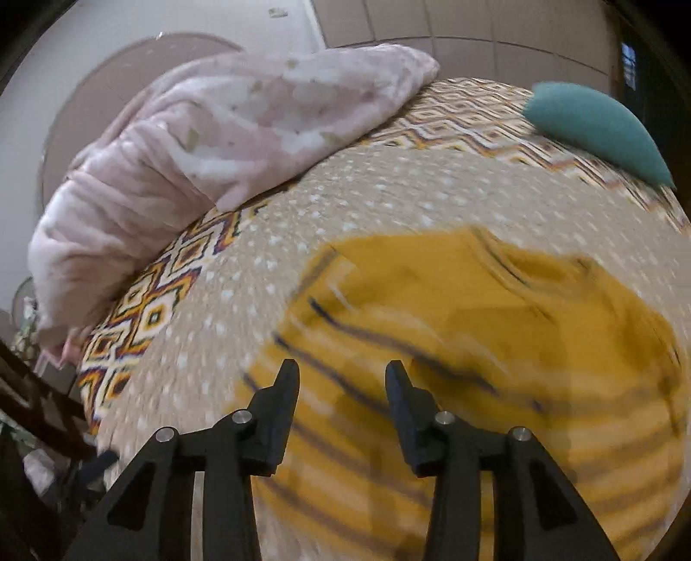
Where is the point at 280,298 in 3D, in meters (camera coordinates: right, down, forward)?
(-0.064, 0.001, 0.272)

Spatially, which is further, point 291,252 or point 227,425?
point 291,252

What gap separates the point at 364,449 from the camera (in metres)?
0.16

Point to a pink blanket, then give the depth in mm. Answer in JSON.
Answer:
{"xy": [225, 143], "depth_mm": 364}

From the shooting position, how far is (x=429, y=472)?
0.217 ft

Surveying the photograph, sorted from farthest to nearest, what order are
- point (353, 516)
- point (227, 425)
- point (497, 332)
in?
point (497, 332), point (353, 516), point (227, 425)

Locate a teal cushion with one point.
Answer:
(605, 130)

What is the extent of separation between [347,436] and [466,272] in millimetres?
169

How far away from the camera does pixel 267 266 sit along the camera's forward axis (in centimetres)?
30.5

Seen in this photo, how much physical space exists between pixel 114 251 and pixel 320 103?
488mm

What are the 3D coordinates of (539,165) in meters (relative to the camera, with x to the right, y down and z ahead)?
(0.347, -0.232, 0.324)

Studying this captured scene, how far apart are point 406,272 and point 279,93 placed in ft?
1.38

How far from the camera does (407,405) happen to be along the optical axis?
87 millimetres

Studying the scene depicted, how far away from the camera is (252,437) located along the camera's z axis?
7.4 cm

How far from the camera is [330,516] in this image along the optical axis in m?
0.13

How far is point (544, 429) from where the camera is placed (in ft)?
0.39

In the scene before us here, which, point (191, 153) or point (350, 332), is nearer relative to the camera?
point (350, 332)

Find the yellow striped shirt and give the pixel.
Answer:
(454,345)

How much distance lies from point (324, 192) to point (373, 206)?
9.5 centimetres

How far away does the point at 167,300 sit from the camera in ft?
1.08
